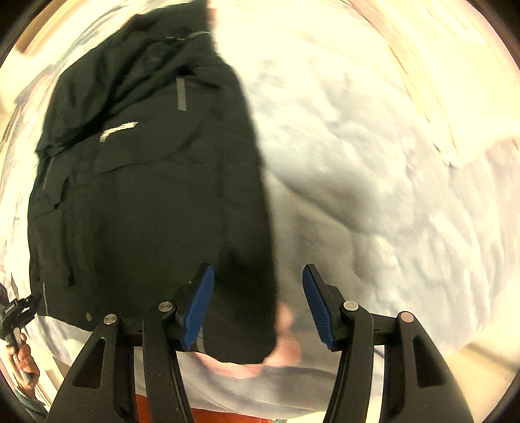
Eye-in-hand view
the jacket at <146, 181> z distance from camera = 19.2 cm
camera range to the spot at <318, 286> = 9.0 cm
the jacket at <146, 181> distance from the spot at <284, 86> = 19.5 cm
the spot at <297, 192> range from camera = 18.3 cm
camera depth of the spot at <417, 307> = 16.0 cm
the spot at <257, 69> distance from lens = 21.0 cm
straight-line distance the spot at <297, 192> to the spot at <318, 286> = 10.8 cm
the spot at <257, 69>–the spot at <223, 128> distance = 10.7 cm
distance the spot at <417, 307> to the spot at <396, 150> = 18.7 cm
